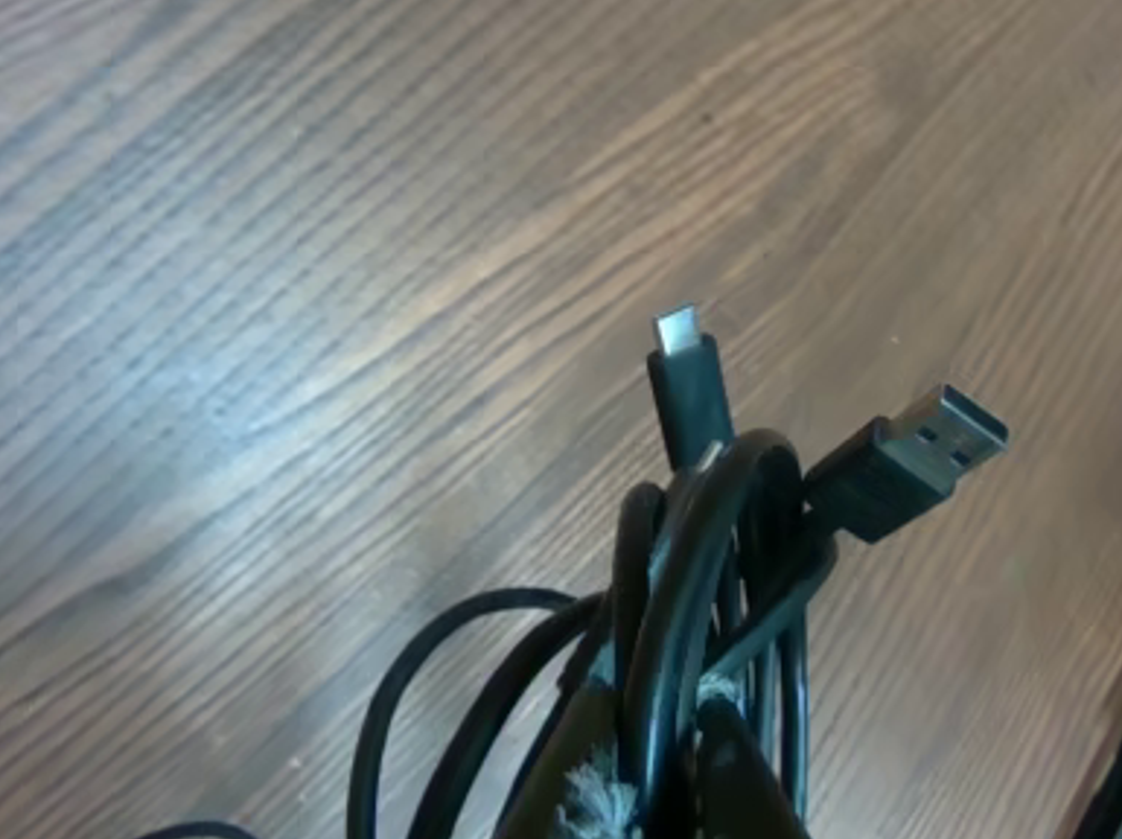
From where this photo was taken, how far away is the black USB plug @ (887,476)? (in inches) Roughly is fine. Approximately 5 inches.
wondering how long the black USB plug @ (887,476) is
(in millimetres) It's about 27 millimetres long.
